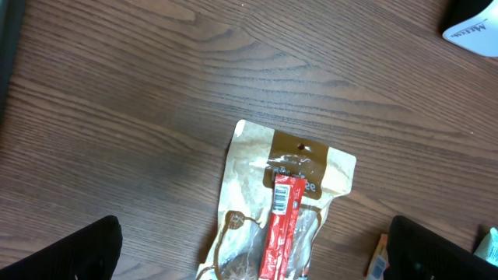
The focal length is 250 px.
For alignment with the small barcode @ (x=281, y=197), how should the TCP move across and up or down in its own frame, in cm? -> Right 3.3cm; down 9.7cm.
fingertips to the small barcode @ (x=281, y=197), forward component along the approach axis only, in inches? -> About 5.5in.
